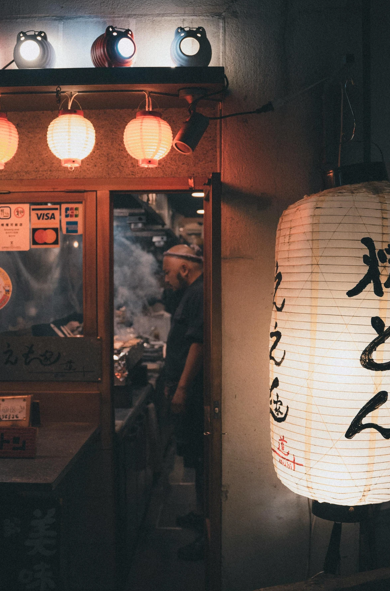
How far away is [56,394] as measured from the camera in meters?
3.89

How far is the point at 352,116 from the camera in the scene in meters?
3.50

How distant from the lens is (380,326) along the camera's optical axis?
8.15 ft

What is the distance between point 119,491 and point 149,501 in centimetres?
205

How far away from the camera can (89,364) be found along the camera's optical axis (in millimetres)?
3863

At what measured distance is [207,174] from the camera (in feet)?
12.4

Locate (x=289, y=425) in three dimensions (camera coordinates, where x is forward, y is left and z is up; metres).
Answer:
(2.71, -0.60, -0.82)

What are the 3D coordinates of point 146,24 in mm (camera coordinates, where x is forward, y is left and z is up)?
(3809, 413, 2302)

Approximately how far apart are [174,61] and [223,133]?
672 millimetres

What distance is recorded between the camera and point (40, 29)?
3.93 metres

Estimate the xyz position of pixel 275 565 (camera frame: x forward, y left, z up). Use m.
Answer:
(3.68, -0.70, -2.35)

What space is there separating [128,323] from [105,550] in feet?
19.2

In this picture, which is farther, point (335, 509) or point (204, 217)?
point (204, 217)

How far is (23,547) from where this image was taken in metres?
2.95

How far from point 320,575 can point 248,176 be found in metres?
3.21

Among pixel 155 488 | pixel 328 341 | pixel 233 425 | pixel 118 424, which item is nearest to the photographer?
pixel 328 341

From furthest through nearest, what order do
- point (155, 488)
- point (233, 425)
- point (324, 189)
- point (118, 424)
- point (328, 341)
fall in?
point (155, 488) → point (118, 424) → point (233, 425) → point (324, 189) → point (328, 341)

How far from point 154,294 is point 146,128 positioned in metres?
6.62

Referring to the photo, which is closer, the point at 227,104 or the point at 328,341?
the point at 328,341

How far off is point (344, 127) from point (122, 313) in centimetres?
652

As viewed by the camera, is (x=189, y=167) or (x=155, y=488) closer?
(x=189, y=167)

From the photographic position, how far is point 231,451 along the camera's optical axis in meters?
3.74

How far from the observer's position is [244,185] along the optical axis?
12.3 ft
